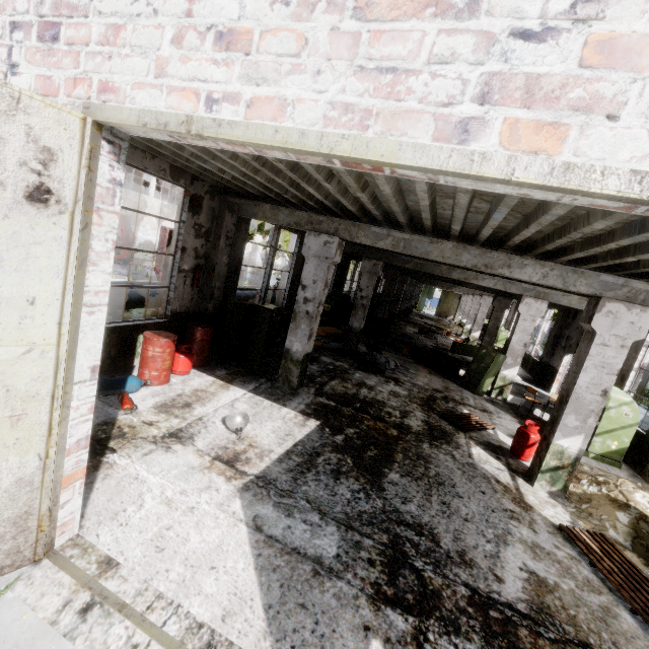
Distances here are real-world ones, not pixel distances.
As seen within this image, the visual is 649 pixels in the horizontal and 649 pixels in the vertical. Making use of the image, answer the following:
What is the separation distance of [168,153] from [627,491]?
35.2 feet

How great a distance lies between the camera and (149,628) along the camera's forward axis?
107 inches

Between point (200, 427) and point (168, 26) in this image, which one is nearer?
point (168, 26)

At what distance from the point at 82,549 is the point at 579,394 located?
25.8ft

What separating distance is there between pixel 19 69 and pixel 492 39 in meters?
3.47

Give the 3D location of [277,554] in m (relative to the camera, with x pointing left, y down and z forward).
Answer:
(0.54, 2.61, 3.69)

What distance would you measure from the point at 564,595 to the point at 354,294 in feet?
71.3

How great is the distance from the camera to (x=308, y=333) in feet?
25.9

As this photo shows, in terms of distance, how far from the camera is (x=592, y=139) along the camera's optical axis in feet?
4.68

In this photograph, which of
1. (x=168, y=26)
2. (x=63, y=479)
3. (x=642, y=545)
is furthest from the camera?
(x=642, y=545)

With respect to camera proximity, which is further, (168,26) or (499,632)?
(499,632)

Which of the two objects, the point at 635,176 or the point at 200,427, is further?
the point at 200,427

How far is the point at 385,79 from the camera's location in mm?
1690

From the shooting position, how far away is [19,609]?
8.90 ft

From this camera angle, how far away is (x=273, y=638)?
2.88m

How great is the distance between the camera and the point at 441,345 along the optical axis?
2170cm

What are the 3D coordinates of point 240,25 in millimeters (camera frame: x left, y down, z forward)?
(498, -1779, 1933)

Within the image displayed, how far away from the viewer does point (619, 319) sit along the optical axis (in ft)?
19.2

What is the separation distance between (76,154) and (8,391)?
6.05 ft

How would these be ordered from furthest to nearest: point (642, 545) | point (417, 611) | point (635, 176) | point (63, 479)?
point (642, 545) > point (417, 611) > point (63, 479) > point (635, 176)

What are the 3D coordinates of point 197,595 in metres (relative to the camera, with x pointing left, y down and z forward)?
(1.20, 2.56, 3.06)

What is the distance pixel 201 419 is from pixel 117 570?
2943 millimetres

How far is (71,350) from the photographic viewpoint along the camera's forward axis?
2.73 meters
